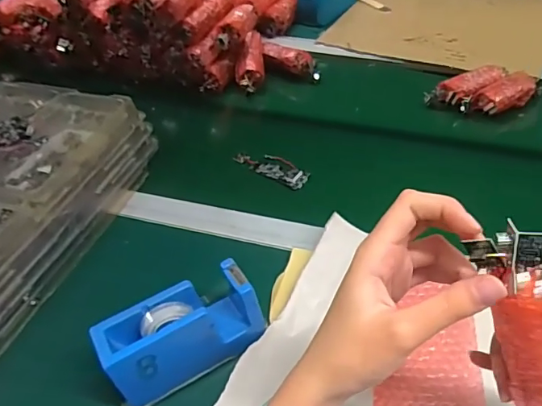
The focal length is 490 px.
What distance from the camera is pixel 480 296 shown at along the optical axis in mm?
214

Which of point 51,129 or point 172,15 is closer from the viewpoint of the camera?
point 51,129

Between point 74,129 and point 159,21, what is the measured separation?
22.9 centimetres

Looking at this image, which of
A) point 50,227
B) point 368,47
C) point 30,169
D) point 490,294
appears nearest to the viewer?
point 490,294

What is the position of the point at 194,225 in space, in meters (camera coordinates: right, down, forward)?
(-0.085, 0.028, 0.600)

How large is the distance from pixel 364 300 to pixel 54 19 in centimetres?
82.6

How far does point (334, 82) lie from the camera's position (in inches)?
32.60

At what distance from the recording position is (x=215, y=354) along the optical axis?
44.1 cm

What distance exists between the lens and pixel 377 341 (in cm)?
22.7

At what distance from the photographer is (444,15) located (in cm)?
90.1

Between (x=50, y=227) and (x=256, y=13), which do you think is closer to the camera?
(x=50, y=227)

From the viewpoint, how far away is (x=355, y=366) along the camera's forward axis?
233 millimetres

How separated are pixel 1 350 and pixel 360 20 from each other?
77.7 cm

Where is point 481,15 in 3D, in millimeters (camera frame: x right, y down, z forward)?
(394, -349, 871)

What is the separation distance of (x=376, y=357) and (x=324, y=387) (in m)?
0.034

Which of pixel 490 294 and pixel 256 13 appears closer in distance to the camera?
pixel 490 294

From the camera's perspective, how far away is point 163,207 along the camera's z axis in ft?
2.058

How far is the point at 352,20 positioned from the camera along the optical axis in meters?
0.941

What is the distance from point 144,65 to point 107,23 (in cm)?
8.3

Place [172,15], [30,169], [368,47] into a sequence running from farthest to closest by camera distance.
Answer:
[368,47] → [172,15] → [30,169]

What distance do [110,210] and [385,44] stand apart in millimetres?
542

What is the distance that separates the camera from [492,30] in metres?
0.826

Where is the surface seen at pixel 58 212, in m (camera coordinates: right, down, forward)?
(-0.218, 0.011, 0.563)
